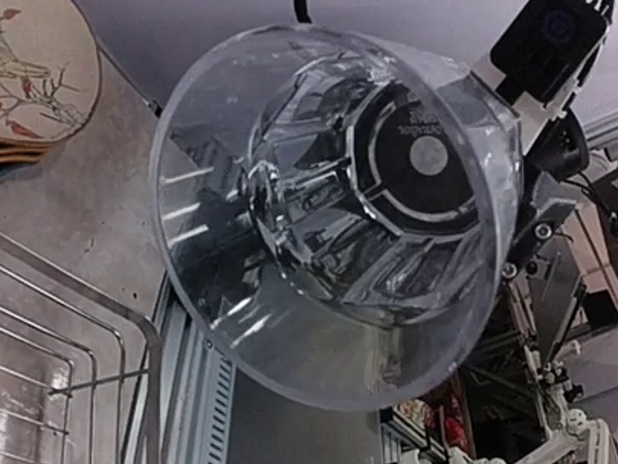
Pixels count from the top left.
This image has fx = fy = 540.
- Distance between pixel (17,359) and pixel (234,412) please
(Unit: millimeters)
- ~276 mm
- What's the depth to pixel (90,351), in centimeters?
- ~44.7 cm
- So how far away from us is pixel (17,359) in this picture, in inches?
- ~14.7 in
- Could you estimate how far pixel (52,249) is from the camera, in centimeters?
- ~45.3 cm
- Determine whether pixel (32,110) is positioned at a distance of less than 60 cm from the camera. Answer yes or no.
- yes
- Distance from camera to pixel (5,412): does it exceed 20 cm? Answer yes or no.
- yes
